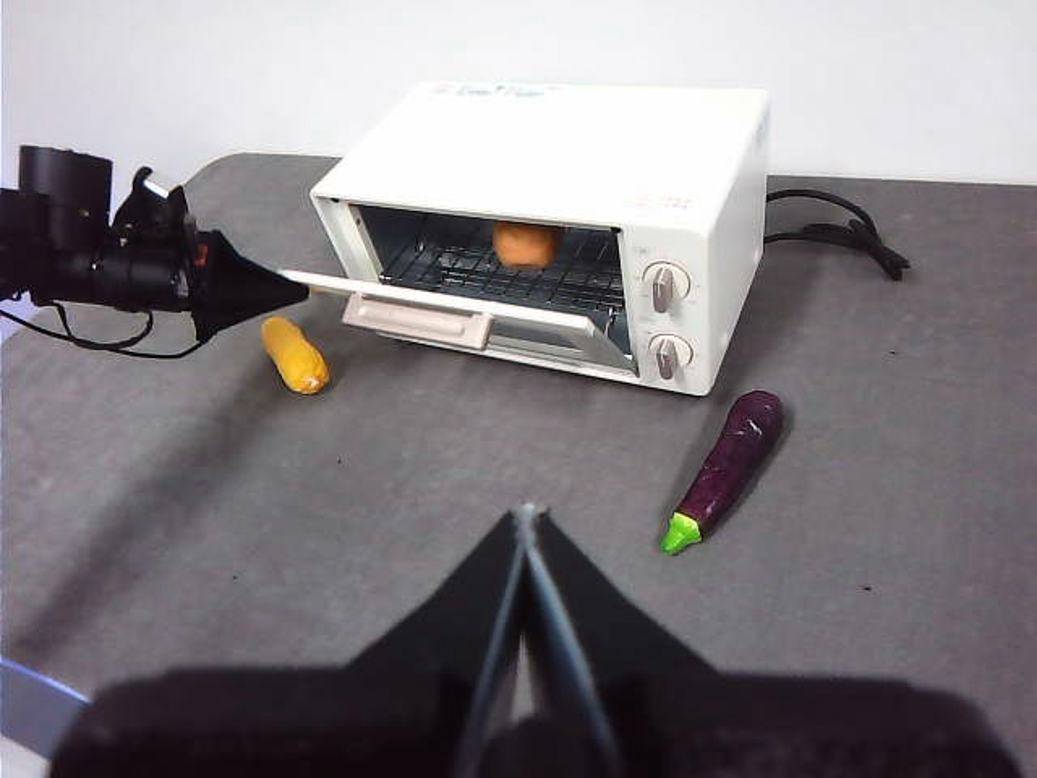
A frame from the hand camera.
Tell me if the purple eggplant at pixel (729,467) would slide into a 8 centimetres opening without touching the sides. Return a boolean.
true
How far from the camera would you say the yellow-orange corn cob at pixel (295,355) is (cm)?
75.2
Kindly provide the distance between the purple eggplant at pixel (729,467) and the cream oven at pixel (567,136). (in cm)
31.2
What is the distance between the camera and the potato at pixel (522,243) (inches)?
24.4
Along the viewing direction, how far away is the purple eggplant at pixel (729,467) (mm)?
578
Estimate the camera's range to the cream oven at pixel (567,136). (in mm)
633
